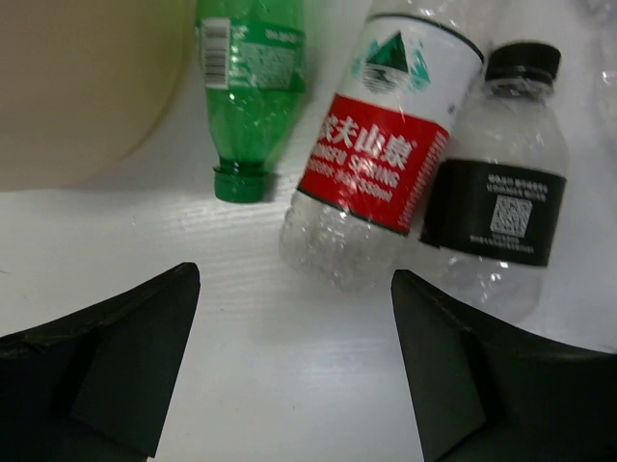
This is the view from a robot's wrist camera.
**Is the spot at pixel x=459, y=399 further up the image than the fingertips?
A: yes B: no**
B

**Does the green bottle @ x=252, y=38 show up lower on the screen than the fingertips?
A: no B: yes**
A

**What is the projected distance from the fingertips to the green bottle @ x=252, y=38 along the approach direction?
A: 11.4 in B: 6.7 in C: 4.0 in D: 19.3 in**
C

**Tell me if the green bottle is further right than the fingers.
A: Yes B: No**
B

